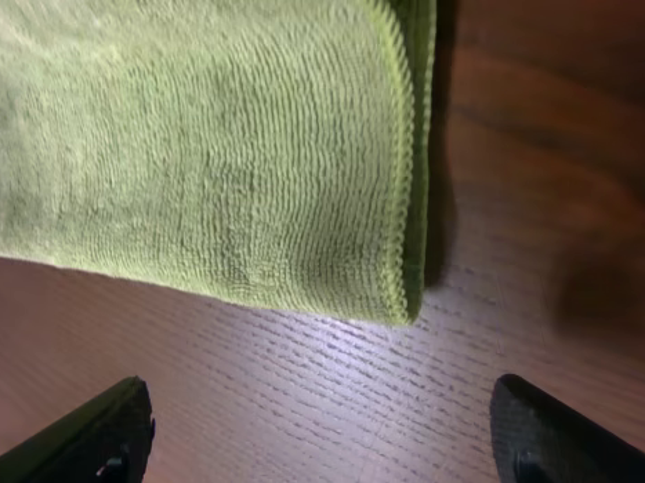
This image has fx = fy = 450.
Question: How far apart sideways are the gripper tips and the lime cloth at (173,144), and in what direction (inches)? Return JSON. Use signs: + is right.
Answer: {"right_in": -1.8}

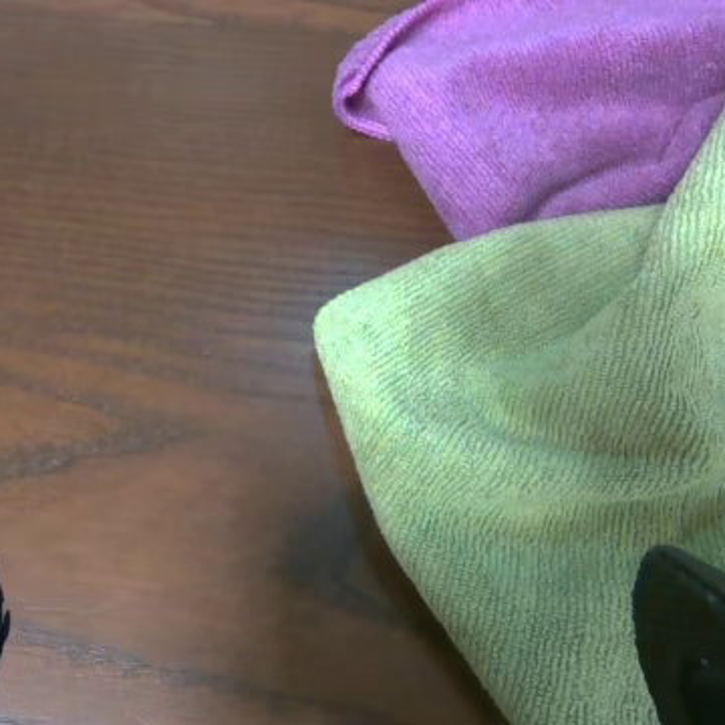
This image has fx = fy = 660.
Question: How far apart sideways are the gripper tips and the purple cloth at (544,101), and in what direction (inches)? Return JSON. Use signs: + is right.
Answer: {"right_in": 3.0}

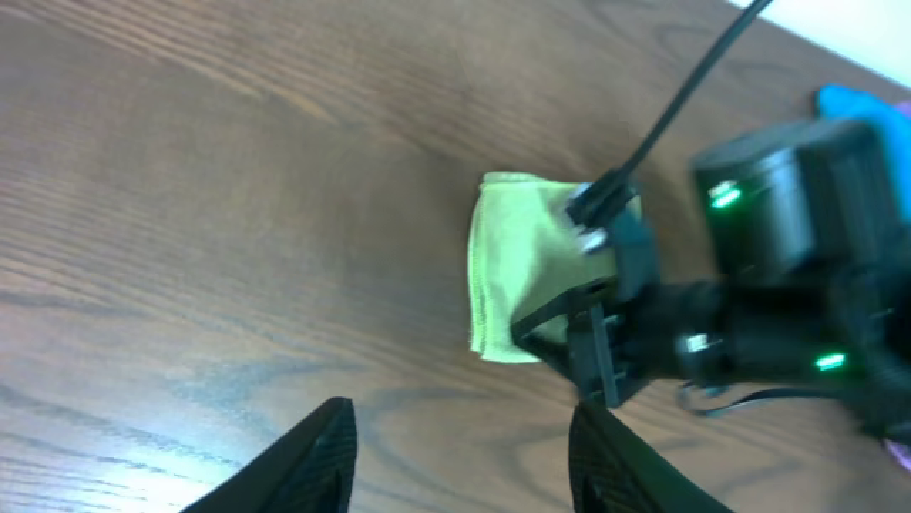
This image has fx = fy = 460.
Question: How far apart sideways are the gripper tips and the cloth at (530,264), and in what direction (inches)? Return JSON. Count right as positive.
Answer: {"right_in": 2.3}

